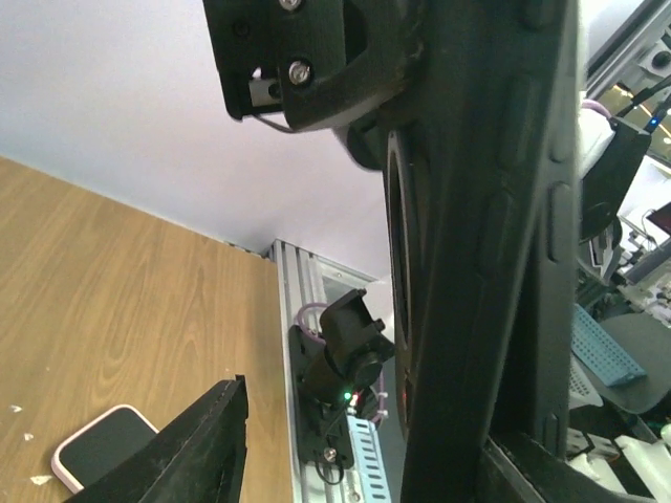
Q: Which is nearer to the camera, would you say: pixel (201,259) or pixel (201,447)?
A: Pixel (201,447) is nearer.
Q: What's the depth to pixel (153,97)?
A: Somewhere near 22.4 in.
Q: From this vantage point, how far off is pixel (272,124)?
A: Maybe 24.0 in.
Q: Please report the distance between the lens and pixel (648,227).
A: Looks like 126.4 in.
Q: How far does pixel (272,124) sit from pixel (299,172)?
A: The distance is about 3.7 in.
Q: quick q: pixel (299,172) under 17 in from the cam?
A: No
